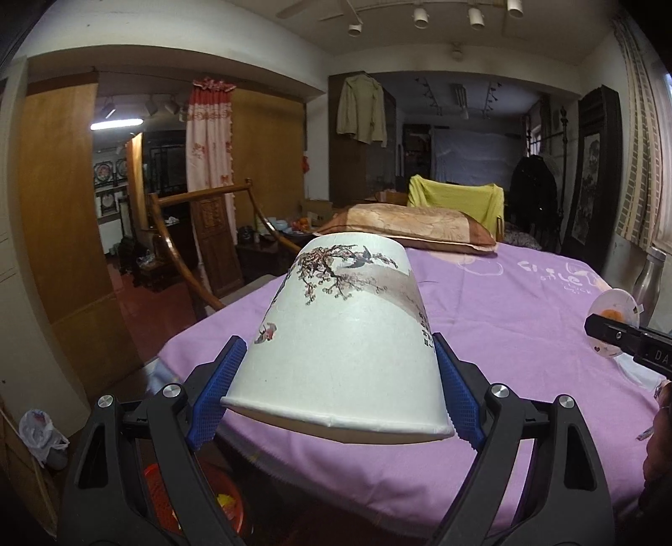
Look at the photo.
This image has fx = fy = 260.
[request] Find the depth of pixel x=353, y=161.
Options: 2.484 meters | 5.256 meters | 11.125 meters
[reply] 2.484 meters
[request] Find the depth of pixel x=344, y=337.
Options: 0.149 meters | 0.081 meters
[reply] 0.081 meters
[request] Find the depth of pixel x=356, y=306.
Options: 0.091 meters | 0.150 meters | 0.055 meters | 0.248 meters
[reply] 0.091 meters
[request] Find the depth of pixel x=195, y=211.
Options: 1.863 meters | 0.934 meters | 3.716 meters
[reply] 0.934 meters
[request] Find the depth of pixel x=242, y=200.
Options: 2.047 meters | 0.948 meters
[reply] 2.047 meters
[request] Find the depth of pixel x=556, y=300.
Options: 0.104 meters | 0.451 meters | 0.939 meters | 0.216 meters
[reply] 0.451 meters
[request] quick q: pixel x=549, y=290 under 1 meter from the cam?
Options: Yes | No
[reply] Yes
